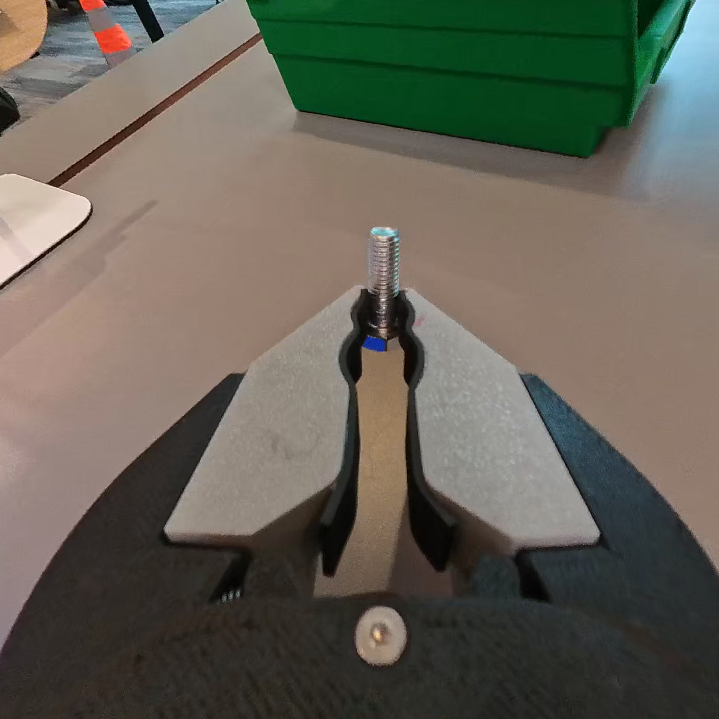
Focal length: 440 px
Prompt: Would the spot at (243, 267) be more than 0.64 meters from the camera in this shot? Reply YES or NO.
Response: NO

Prompt: How far is the orange cone at (98, 14) from where the picture was taken?
Response: about 1.457 meters

Prompt: Report the depth value at the bin at (456, 53).
Response: about 0.268 meters

